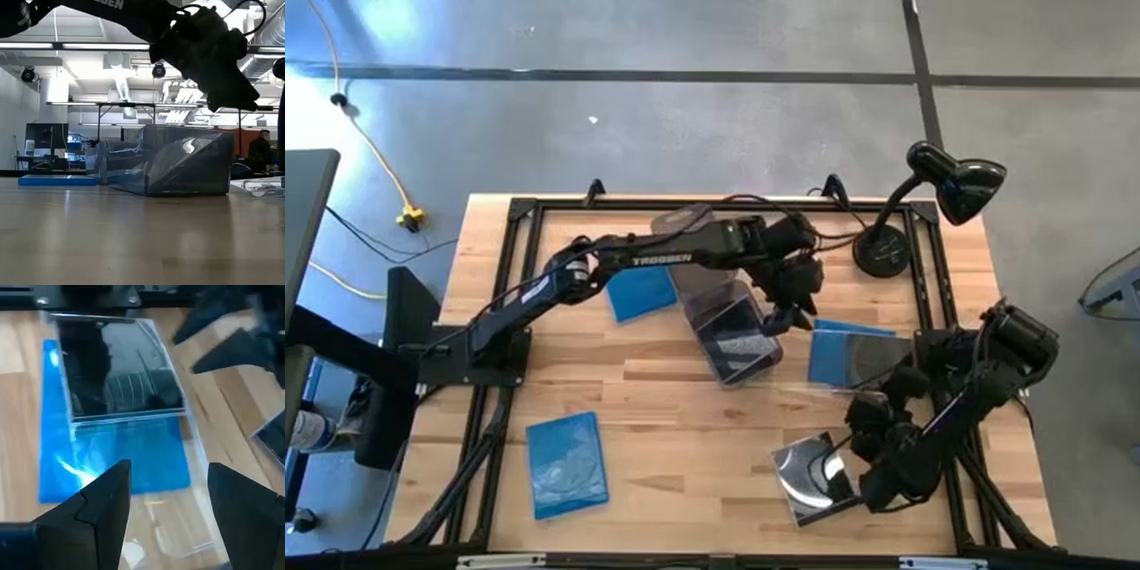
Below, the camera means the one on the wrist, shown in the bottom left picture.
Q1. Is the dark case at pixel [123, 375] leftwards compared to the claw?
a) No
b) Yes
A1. b) Yes

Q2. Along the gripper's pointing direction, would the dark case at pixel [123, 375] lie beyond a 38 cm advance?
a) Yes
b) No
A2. b) No

